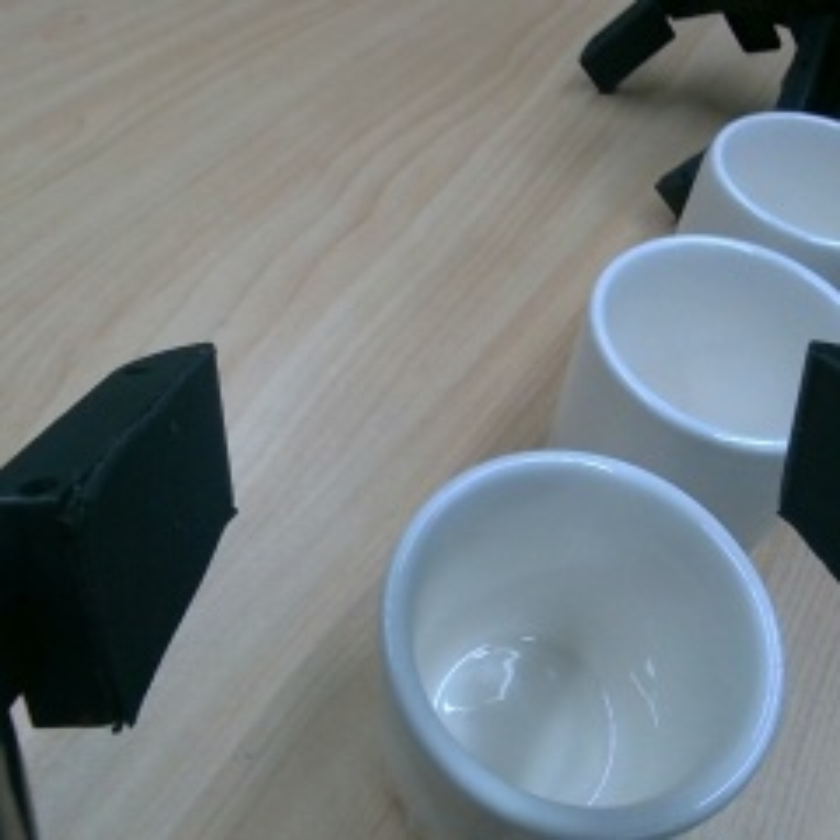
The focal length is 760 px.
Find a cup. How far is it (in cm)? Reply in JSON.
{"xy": [582, 642], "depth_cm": 16.8}
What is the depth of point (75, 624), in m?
0.072
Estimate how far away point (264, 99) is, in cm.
32.5
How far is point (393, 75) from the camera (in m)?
0.348
